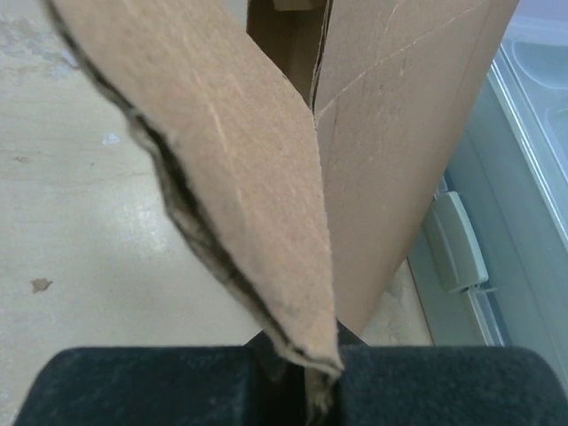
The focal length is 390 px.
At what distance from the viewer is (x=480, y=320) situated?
33.6cm

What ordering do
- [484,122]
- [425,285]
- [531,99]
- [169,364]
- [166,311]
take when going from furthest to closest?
[425,285] > [166,311] > [484,122] > [531,99] > [169,364]

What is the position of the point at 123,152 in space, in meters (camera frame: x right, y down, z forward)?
(-0.179, -0.068, 0.445)

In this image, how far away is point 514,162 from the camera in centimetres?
31.5

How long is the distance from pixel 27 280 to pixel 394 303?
37.6cm

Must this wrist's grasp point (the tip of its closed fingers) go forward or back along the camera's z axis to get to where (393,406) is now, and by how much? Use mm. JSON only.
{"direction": "back", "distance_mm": 118}

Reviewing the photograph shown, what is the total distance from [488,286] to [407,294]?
11.9 centimetres

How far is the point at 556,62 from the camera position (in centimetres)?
34.9

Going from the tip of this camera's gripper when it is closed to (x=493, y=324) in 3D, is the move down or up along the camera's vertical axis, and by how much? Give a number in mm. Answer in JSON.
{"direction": "down", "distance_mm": 73}

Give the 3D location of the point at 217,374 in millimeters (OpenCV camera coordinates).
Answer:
(-6, 14, 33)

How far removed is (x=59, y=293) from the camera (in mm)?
373

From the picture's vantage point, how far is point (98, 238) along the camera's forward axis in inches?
15.80

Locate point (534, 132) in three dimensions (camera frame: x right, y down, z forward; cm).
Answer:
(21.0, -6.8, 30.7)

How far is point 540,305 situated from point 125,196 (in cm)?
41.3

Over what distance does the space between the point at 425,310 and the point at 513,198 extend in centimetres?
17.3

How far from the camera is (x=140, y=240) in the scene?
409mm

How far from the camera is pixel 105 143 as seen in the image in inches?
17.50

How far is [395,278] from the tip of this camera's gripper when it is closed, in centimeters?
33.6

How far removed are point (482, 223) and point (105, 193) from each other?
384mm

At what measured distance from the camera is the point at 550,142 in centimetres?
30.5

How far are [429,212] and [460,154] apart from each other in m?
0.067

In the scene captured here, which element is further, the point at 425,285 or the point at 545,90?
the point at 425,285

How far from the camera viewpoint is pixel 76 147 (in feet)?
1.428

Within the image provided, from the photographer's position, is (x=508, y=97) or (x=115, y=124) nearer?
(x=508, y=97)

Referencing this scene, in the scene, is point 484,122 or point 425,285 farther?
point 425,285

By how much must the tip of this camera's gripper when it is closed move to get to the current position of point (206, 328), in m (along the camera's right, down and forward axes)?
(-0.086, 0.087, 0.240)

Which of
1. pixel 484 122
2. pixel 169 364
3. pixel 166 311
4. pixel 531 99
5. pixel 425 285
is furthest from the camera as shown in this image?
pixel 425 285
